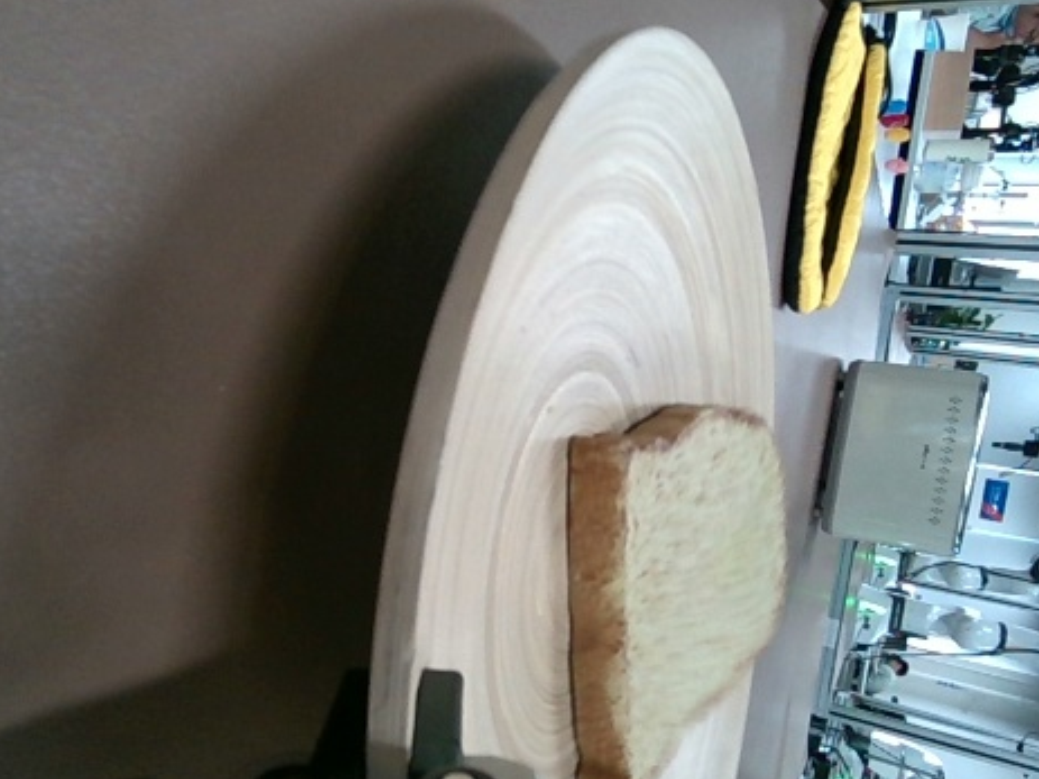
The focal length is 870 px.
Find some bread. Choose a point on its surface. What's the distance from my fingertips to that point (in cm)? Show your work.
Where the fingertips would meet: at (396, 753), depth ≈ 16.4 cm
Bread: at (676, 499), depth ≈ 28.6 cm
Ahead = object depth − fingertip depth = 28.6 − 16.4 = 12.2 cm
Right of the fingertips ≈ 8.4 cm
Down from the fingertips ≈ -3.8 cm
Total distance = √(ahead² + right² + down²) = √(12.2² + 8.4² + (-3.8)²) = 15.3 cm
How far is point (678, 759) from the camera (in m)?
0.334
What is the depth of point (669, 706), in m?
0.301
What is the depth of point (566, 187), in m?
0.211
